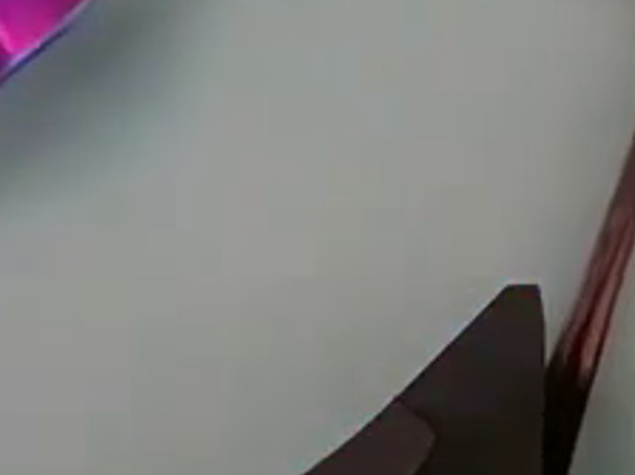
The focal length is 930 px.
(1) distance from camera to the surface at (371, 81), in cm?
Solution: 13.8 cm
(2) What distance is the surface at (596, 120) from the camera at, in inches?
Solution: 5.0 in
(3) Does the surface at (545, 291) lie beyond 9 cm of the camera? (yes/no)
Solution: yes
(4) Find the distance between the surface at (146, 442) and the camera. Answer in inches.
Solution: 5.2 in
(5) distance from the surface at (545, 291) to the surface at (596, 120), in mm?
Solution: 26 mm
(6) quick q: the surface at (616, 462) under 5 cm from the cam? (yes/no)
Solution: no
